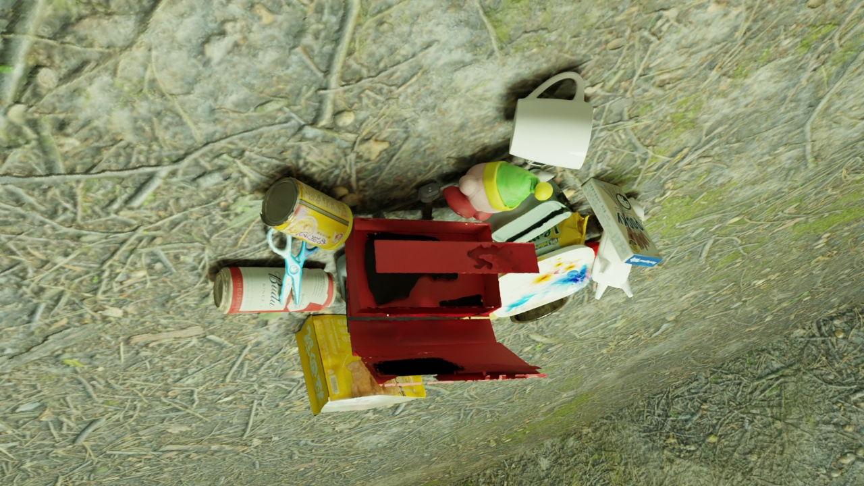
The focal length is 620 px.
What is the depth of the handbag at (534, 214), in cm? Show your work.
Opposite edges: (492, 240), (565, 196)
True size parallel to the image plane ~ 13.0 cm
Size in the image = sqrt((565 - 492)**2 + (240 - 196)**2) = 85 px
Distance = focal length * true size / size in the image = 620 * 13.0 / 85 = 94.8 cm
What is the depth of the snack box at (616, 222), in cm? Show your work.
Opposite edges: (599, 179), (644, 266)
True size parallel to the image plane ~ 15.5 cm
Size in the image = sqrt((644 - 599)**2 + (266 - 179)**2) = 98 px
Distance = focal length * true size / size in the image = 620 * 15.5 / 98 = 98.1 cm
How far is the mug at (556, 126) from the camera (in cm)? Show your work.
Opposite edges: (564, 71), (564, 168)
True size parallel to the image plane ~ 11.7 cm
Size in the image = 168 - 71 = 97 px
Distance = focal length * true size / size in the image = 620 * 11.7 / 97 = 74.8 cm
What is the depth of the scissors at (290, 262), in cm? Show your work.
Opposite edges: (270, 228), (298, 306)
True size parallel to the image plane ~ 11.7 cm
Size in the image = sqrt((298 - 270)**2 + (306 - 228)**2) = 83 px
Distance = focal length * true size / size in the image = 620 * 11.7 / 83 = 87.4 cm
